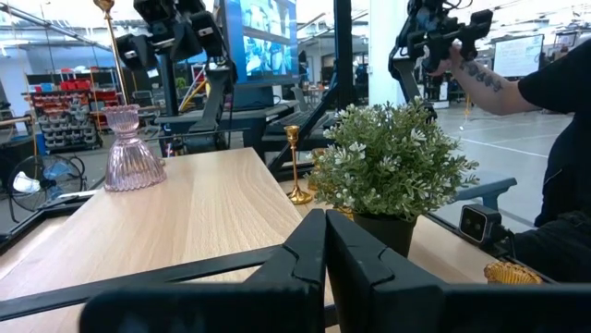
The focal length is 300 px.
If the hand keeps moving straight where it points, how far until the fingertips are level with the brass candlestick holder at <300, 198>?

Approx. 388 mm

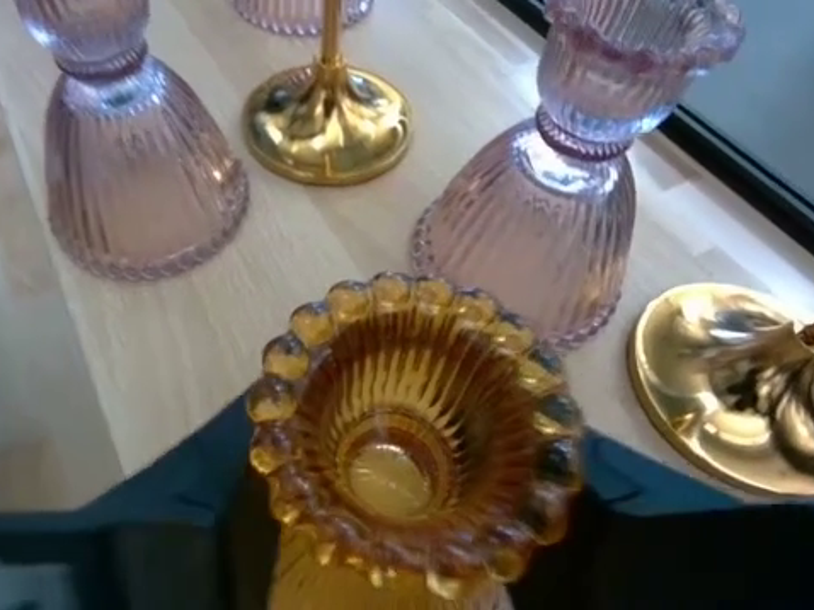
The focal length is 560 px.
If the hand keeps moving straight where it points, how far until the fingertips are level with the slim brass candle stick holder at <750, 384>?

Approx. 35 mm

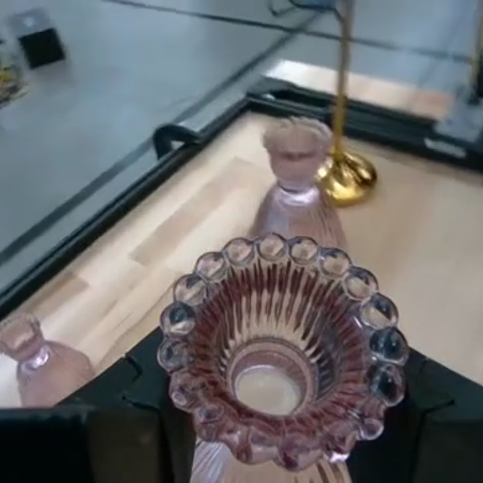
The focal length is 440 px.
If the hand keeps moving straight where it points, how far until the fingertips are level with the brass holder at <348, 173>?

Approx. 233 mm

